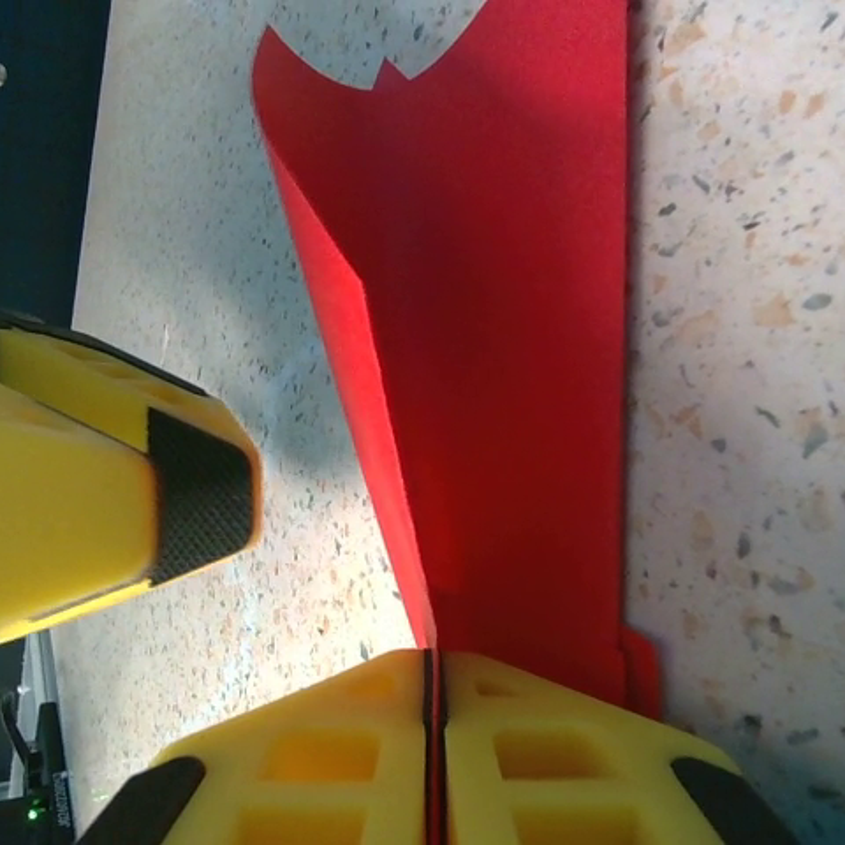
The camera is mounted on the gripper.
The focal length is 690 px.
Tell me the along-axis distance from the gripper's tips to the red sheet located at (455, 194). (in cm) Approximately 5.2 cm
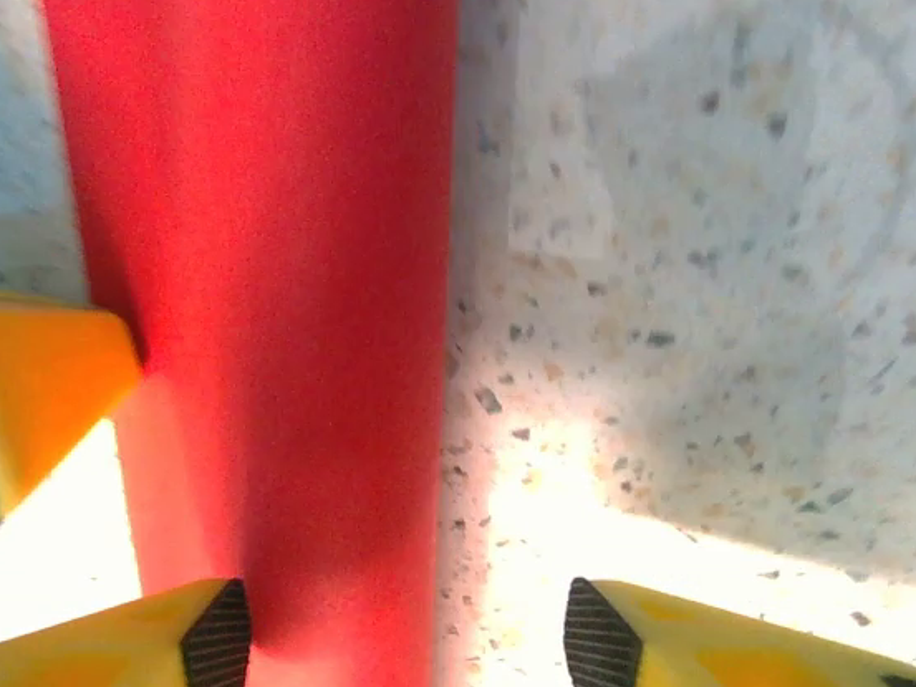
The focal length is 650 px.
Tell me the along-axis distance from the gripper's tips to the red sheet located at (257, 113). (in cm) Approximately 2.9 cm
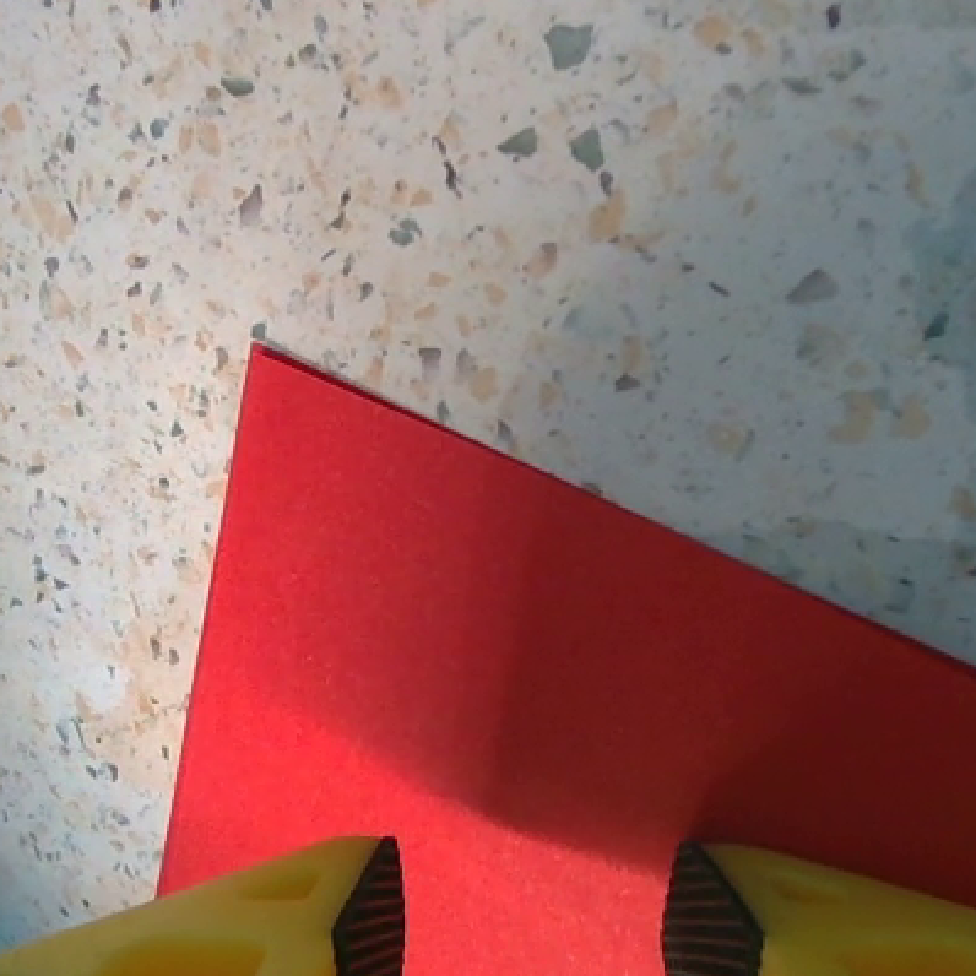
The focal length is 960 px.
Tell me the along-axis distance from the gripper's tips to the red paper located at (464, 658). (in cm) Approximately 1.5 cm
